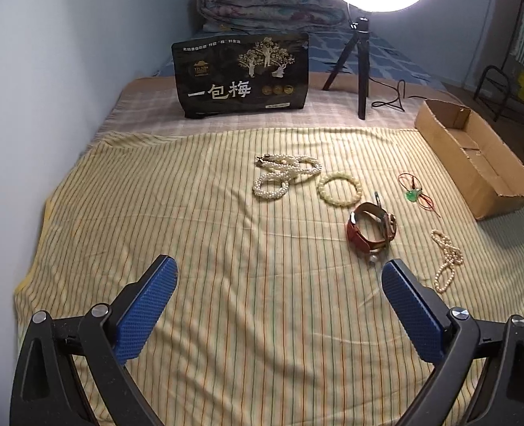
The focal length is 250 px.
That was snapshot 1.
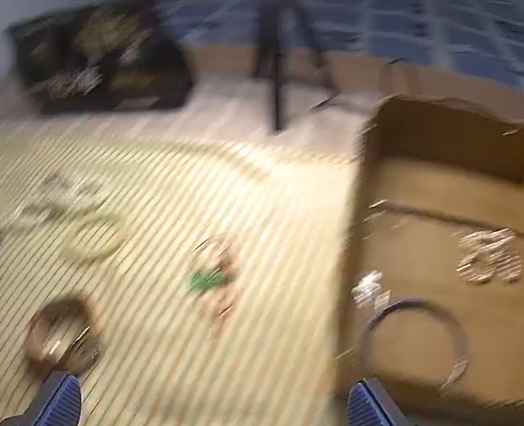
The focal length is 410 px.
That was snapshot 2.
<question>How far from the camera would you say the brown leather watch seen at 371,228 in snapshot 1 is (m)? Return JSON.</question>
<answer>{"result_m": 0.284}</answer>
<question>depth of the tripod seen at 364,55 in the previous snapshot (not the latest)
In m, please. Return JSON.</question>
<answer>{"result_m": 0.372}</answer>
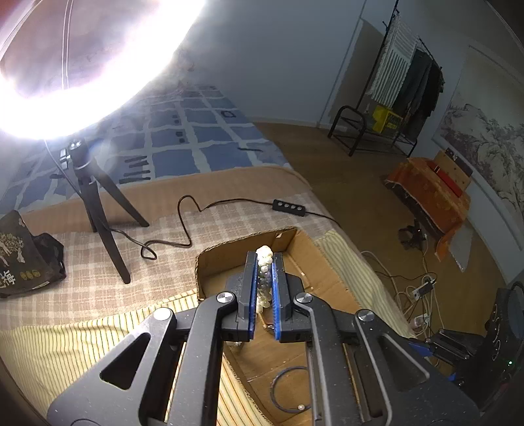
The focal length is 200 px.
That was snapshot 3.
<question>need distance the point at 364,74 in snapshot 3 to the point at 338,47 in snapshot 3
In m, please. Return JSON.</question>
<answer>{"result_m": 0.494}</answer>
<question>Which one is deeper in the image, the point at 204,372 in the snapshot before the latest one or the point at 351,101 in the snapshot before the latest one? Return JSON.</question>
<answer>{"result": "point at 351,101 in the snapshot before the latest one"}</answer>
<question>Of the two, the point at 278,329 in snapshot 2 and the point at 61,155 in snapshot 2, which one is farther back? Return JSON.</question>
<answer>{"result": "point at 61,155 in snapshot 2"}</answer>
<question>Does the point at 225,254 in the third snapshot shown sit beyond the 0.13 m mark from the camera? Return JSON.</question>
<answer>{"result": true}</answer>
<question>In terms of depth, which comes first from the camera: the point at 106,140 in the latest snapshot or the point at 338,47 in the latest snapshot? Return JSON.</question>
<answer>{"result": "point at 106,140 in the latest snapshot"}</answer>
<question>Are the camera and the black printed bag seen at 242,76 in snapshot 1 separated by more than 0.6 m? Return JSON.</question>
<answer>{"result": false}</answer>
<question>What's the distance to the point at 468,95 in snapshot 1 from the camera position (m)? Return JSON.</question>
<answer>{"result_m": 1.377}</answer>
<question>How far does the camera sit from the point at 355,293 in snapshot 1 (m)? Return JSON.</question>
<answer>{"result_m": 0.237}</answer>
